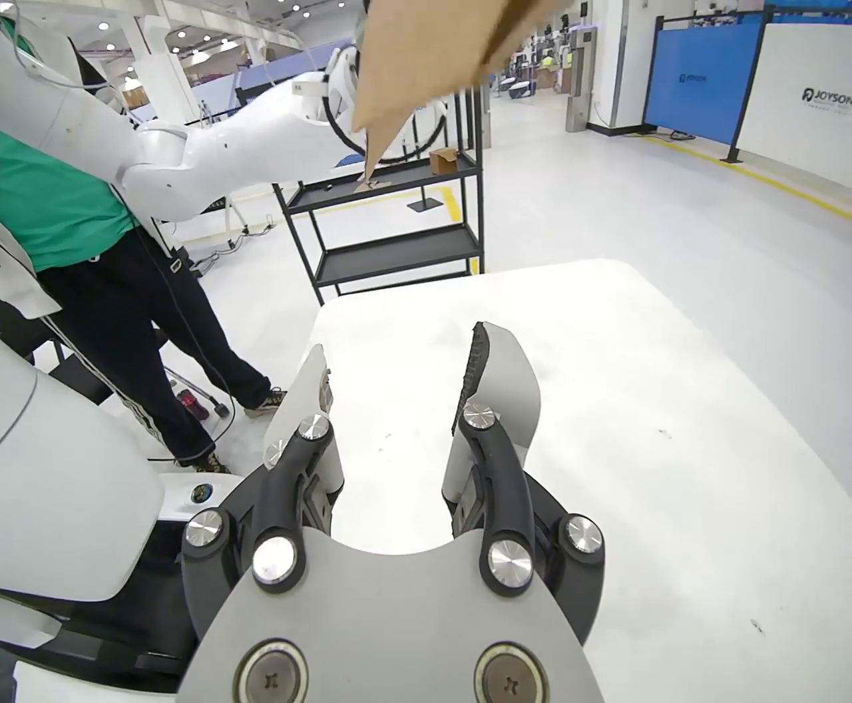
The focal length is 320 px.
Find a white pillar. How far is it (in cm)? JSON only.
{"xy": [158, 69], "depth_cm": 373.6}
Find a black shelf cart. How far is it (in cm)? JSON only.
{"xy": [450, 242], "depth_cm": 138.0}
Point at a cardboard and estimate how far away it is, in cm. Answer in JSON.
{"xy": [442, 160], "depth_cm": 125.7}
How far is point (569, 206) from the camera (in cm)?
234.0
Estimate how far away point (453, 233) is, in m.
1.447
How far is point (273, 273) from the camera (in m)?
2.452
